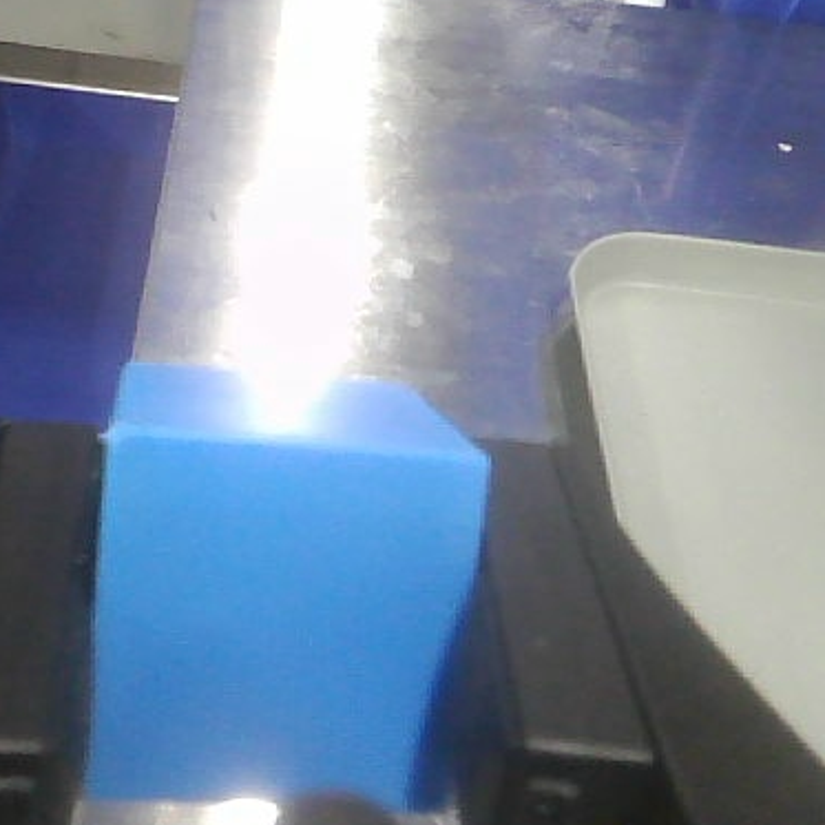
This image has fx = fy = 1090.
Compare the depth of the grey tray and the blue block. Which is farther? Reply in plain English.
Comparing the grey tray with the blue block, the object at greater depth is the grey tray.
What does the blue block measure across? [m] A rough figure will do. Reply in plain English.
The real-world width of the blue block is close to 0.03 m.
